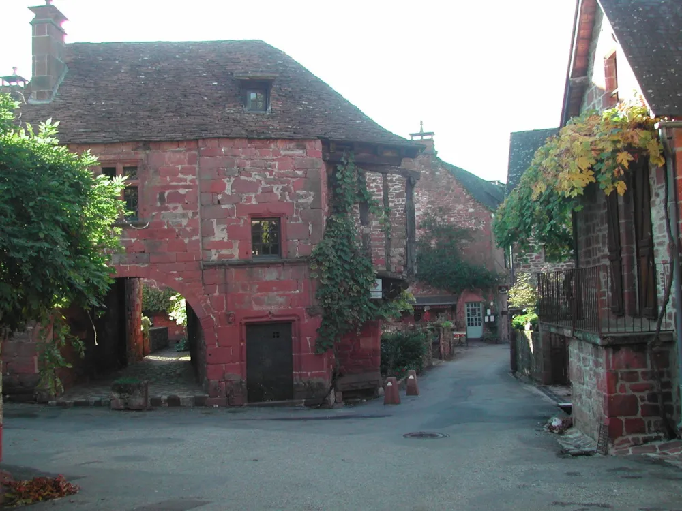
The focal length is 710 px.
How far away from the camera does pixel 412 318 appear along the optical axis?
1521 inches

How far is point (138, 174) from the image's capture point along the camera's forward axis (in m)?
16.7

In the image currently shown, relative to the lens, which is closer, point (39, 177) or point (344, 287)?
point (39, 177)

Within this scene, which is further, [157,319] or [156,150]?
[157,319]

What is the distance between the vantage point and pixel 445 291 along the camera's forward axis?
129ft

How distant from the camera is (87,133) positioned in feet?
54.9

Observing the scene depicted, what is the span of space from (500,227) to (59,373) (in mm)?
11376

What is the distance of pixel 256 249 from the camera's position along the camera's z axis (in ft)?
55.4

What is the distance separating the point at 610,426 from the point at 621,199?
12.5 ft

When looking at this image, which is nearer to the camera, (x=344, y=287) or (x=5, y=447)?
(x=5, y=447)

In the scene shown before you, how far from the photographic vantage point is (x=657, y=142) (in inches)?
390

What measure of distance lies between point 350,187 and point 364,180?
2.54 feet

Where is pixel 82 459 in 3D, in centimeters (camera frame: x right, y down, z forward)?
(-373, 295, 1020)

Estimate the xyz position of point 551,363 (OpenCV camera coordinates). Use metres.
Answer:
(5.85, 3.01, 19.67)

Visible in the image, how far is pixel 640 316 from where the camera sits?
11242 millimetres

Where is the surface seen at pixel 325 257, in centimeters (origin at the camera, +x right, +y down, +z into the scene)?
(-36, 6, 1669)

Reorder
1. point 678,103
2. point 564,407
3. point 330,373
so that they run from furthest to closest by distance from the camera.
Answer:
1. point 330,373
2. point 564,407
3. point 678,103

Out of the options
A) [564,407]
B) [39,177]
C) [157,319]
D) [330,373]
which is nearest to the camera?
[39,177]

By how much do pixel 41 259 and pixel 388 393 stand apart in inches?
450

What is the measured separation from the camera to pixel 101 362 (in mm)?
21766

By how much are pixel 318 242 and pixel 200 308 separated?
3195 millimetres

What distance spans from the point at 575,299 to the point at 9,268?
322 inches

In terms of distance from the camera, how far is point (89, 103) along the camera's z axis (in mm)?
17844
